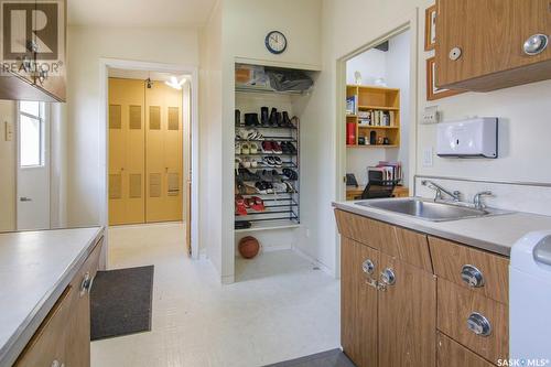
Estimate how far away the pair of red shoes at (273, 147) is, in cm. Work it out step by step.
Endpoints: (261, 147), (281, 147)
Real size ~ 22.4 cm
Size in the image = 281 - 261 = 20 px
Focal length ~ 330 px
Distance = focal length * real size / size in the image = 330 * 22.4 / 20 = 369.6 cm
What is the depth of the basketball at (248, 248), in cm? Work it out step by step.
Endpoints: (248, 235), (248, 259)
Real size ~ 27.2 cm
Size in the image = 259 - 235 = 24 px
Distance = focal length * real size / size in the image = 330 * 27.2 / 24 = 374.0 cm
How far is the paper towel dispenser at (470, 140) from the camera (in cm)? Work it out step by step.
Endpoints: (436, 137), (498, 137)
Real size ~ 31.9 cm
Size in the image = 498 - 436 = 62 px
Distance = focal length * real size / size in the image = 330 * 31.9 / 62 = 169.8 cm
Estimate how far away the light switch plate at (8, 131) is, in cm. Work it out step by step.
Endpoints: (7, 120), (8, 141)
Real size ~ 12.8 cm
Size in the image = sqrt((8 - 7)**2 + (141 - 120)**2) = 21 px
Distance = focal length * real size / size in the image = 330 * 12.8 / 21 = 201.1 cm
